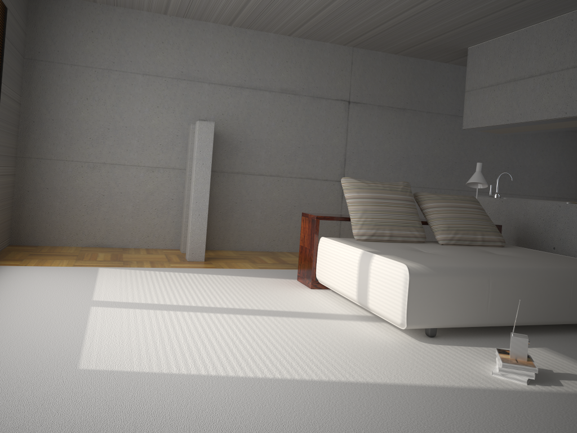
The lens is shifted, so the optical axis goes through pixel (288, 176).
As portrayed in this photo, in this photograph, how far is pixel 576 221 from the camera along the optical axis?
530 cm

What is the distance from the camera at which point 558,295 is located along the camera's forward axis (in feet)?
12.4

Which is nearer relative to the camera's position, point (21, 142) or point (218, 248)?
point (21, 142)

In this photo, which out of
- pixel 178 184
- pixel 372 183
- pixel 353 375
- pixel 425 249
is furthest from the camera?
pixel 178 184

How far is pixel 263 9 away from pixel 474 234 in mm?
3656

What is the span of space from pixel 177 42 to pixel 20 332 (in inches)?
183

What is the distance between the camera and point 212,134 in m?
5.96

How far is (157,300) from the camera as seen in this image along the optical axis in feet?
13.2

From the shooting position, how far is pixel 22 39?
5956 mm

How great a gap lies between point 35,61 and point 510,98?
5997 millimetres

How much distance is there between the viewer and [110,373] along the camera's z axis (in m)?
2.51

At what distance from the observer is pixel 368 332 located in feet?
11.6

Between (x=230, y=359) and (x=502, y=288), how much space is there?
2057 mm

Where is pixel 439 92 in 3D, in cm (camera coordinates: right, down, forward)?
(245, -136, 810)

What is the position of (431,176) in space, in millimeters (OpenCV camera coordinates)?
(2326, 2, 8078)

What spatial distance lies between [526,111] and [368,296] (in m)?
3.65

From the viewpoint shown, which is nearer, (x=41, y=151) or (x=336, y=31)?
(x=41, y=151)

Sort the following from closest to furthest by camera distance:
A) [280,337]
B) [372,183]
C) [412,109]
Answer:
[280,337] < [372,183] < [412,109]

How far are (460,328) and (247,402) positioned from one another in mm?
2136

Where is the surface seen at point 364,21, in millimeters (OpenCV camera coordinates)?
(979, -1985, 6385)

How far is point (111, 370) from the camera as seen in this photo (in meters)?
2.55

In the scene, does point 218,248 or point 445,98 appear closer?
point 218,248

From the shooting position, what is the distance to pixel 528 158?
28.6ft
